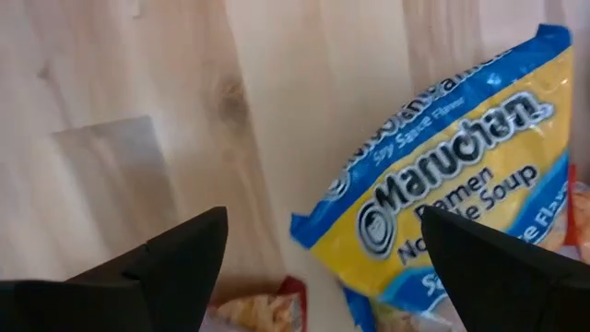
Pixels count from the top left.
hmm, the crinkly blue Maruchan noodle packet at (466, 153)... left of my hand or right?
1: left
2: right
2
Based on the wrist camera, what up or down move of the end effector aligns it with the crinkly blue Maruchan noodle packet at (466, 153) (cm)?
Up: 1.6 centimeters
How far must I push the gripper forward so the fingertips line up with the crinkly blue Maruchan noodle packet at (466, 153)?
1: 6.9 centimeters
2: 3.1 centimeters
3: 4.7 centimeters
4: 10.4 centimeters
2
